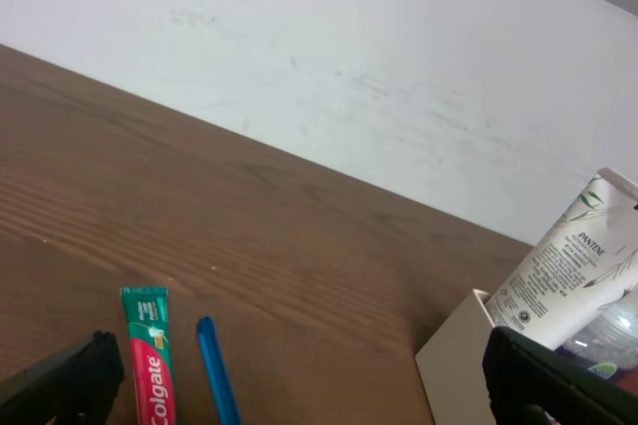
the white tube @ [601, 252] left-right relation to gripper: right
the Colgate toothpaste @ [144, 300] left-right relation to gripper: left
tool tip to the Colgate toothpaste @ [144, 300] along axis: 15cm
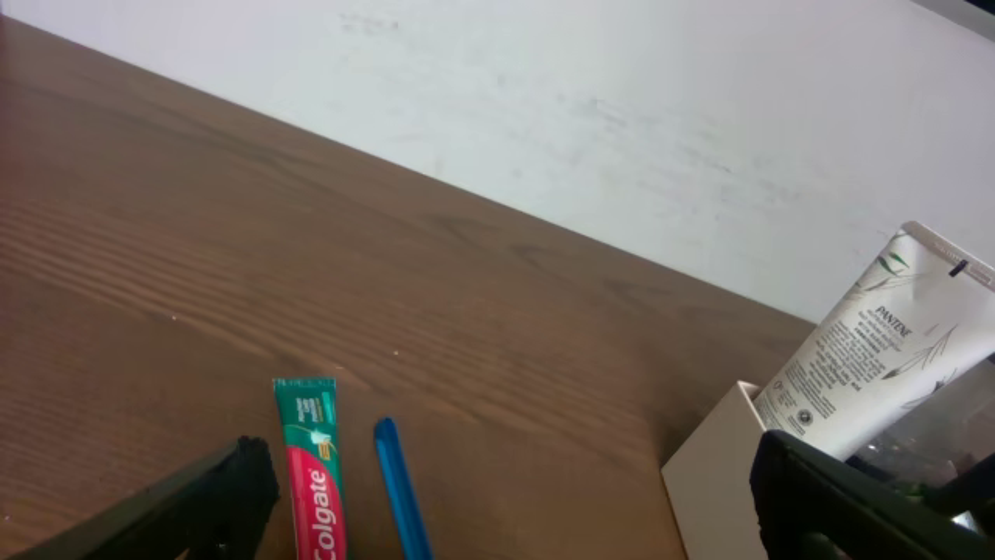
the green packet @ [305, 395] left-right relation to gripper: left
the white tube @ [907, 333] left-right relation to gripper: right
tool tip to the green packet @ [305, 395] along axis: 15cm
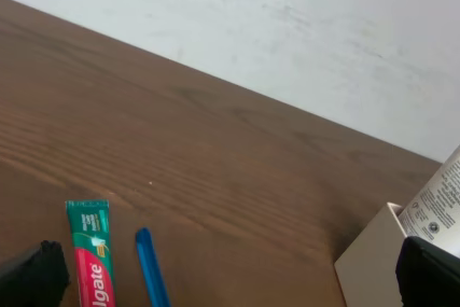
the Colgate toothpaste tube @ [87, 212] left-right relation to gripper: left
tool tip to the Colgate toothpaste tube @ [87, 212] along axis: 15cm
